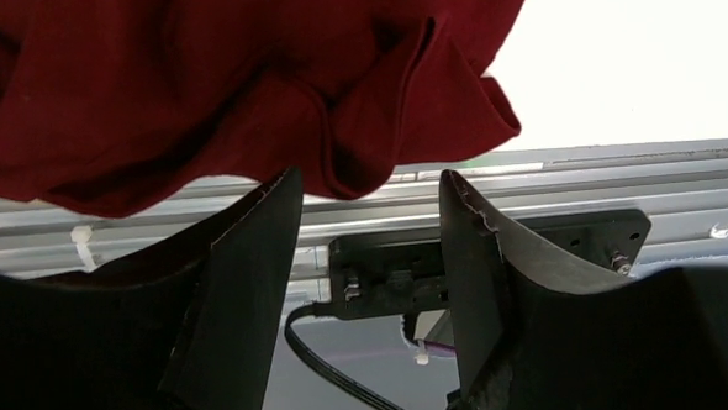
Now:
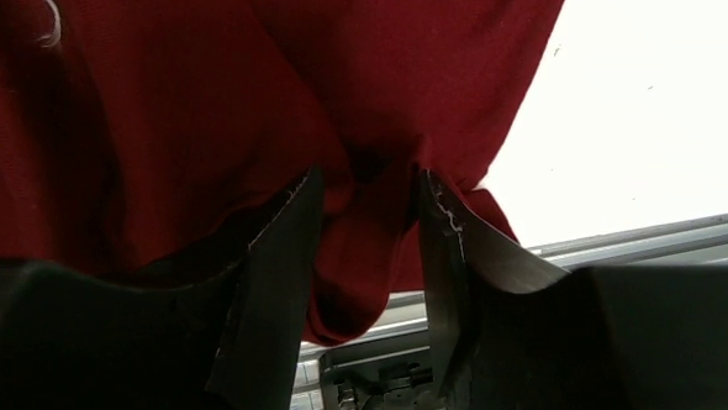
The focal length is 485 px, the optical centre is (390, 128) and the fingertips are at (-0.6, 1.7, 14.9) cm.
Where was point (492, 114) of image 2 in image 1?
out of view
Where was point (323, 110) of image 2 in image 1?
out of view
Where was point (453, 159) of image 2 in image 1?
[464, 41]
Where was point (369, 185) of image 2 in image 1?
[387, 55]
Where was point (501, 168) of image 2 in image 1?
[508, 57]
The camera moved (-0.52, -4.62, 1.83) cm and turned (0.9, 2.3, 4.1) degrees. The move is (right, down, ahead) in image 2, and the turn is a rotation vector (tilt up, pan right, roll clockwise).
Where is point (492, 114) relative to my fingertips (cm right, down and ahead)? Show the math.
Same point in image 1: out of view, so can't triangulate
Depth ~ 18.0 cm
Right of the camera = (x - centre x) * depth / focal length = (492 - 390) * 18.0 / 485 = 3.8 cm
Down from the camera = (y - centre y) * depth / focal length = (114 - 128) * 18.0 / 485 = -0.5 cm
Offset = (right, down, depth) - fingertips = (3.8, -0.5, 18.0) - (-0.6, 1.7, 14.9) = (4.4, -2.2, 3.1) cm
Would the fingertips close on that exact spot? no
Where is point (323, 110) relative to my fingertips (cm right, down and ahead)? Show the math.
Same point in image 1: out of view, so can't triangulate
Depth ~ 15.6 cm
Right of the camera = (x - centre x) * depth / focal length = (323 - 390) * 15.6 / 485 = -2.2 cm
Down from the camera = (y - centre y) * depth / focal length = (110 - 128) * 15.6 / 485 = -0.6 cm
Offset = (right, down, depth) - fingertips = (-2.2, -0.6, 15.6) - (-0.6, 1.7, 14.9) = (-1.6, -2.3, 0.7) cm
Would the fingertips close on that exact spot? no
